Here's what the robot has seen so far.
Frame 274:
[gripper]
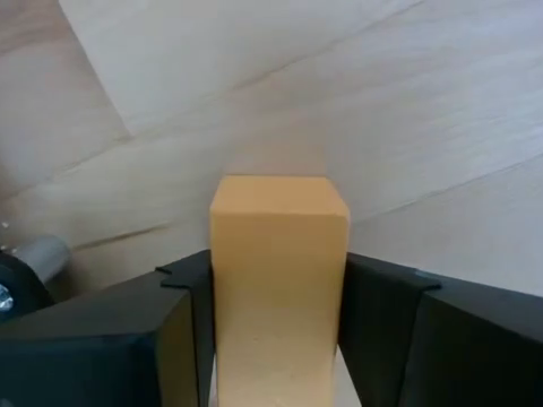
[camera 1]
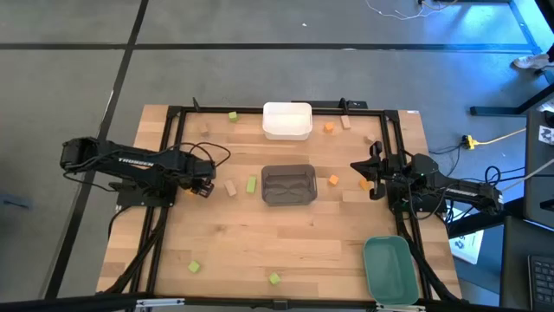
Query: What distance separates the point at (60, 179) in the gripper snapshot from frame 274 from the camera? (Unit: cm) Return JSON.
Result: {"estimate_cm": 10.1}
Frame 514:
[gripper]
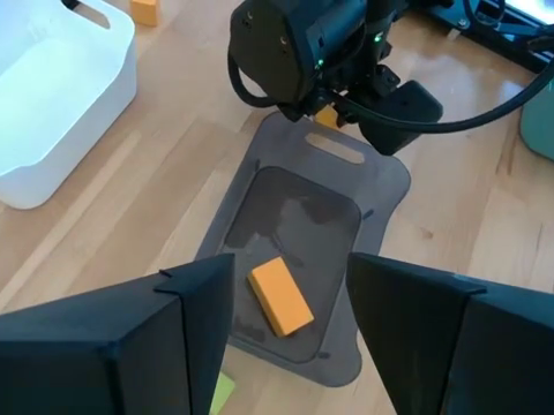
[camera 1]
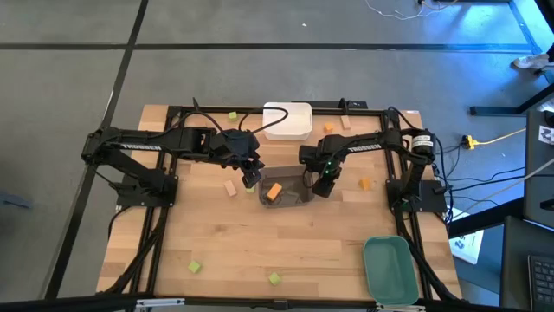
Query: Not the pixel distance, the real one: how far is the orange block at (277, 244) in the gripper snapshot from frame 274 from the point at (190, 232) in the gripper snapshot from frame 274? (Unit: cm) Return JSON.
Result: {"estimate_cm": 3.7}
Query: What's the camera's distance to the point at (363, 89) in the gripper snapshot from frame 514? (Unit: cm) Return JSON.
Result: {"estimate_cm": 33.0}
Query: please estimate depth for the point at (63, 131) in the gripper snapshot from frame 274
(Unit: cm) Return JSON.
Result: {"estimate_cm": 9.6}
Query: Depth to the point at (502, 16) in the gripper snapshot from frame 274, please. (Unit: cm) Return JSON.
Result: {"estimate_cm": 8.8}
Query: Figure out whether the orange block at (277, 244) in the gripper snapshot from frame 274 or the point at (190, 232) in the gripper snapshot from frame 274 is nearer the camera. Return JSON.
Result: {"estimate": "orange block at (277, 244) in the gripper snapshot from frame 274"}
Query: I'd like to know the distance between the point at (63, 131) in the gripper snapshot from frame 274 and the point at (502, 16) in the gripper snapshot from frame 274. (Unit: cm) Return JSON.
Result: {"estimate_cm": 11.2}
